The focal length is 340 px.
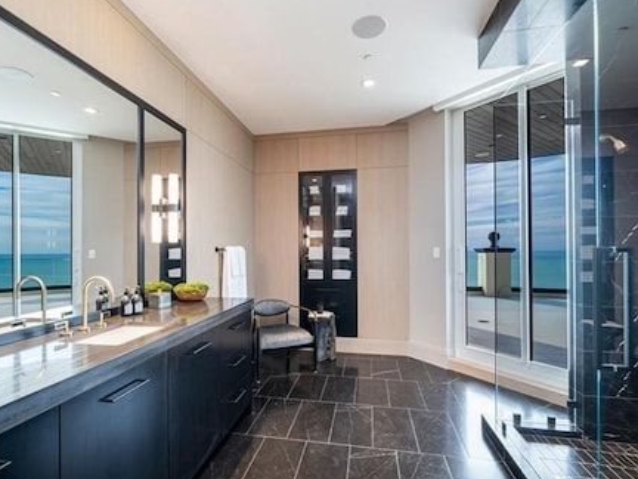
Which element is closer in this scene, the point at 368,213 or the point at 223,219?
the point at 223,219

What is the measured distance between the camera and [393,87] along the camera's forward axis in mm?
3295

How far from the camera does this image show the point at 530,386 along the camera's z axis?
2.87 metres

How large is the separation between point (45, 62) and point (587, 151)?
3386 millimetres

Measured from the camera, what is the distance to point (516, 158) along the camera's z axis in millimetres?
3100

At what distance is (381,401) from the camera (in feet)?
9.49

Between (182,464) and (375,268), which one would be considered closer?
(182,464)

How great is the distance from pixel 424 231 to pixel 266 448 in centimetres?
284

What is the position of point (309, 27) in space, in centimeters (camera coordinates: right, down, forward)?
(-7, -144, 234)

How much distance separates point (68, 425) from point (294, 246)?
3.54 m

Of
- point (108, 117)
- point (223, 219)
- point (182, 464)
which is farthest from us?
point (223, 219)

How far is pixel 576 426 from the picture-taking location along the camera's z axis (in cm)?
245

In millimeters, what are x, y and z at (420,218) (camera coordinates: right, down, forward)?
(1197, -248, 4081)

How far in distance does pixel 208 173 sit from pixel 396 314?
2.73 m

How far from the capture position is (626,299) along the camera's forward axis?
95.6 inches

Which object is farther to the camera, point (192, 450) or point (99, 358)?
point (192, 450)

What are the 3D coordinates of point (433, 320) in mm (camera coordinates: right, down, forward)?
(1310, 932, 3918)

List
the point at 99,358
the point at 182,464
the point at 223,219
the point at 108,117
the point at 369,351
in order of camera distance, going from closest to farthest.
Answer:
the point at 99,358 → the point at 182,464 → the point at 108,117 → the point at 223,219 → the point at 369,351

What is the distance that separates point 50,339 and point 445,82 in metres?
3.50

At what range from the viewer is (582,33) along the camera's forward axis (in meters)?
2.33

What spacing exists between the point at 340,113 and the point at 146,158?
7.43 ft

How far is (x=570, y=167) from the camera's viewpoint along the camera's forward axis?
2604 mm

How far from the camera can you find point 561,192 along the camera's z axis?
2708mm
